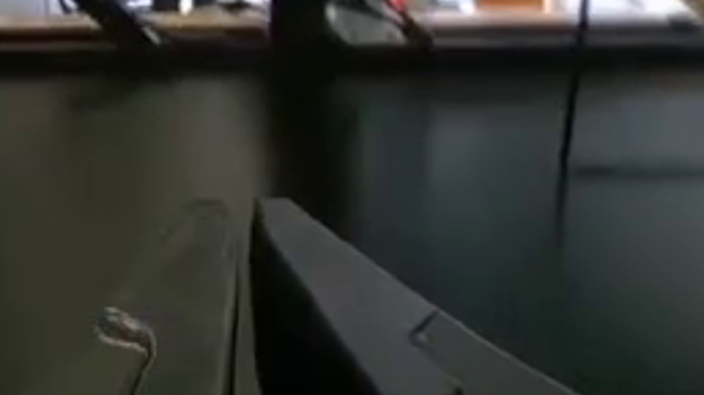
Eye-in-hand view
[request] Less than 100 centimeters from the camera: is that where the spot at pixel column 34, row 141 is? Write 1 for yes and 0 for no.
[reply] 1
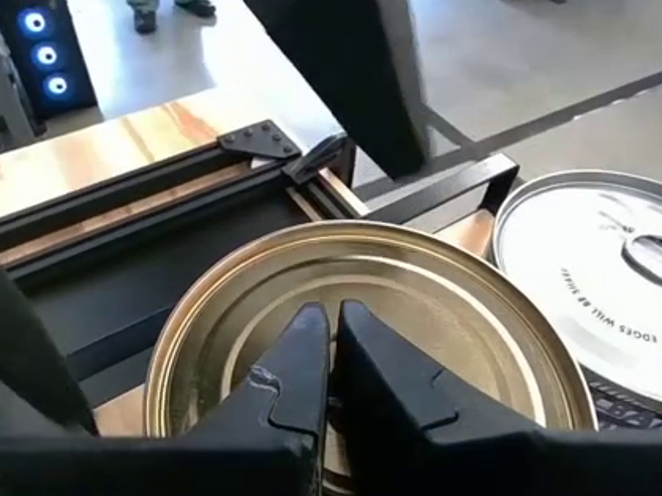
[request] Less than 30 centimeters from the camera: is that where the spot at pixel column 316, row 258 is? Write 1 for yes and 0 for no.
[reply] 1
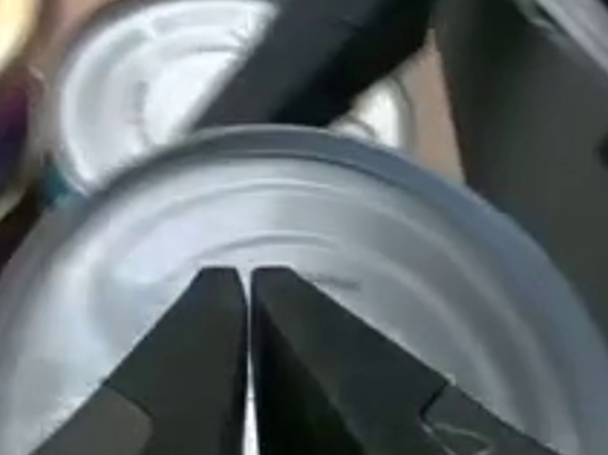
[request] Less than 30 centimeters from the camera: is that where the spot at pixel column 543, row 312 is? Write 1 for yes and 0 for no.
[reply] 1
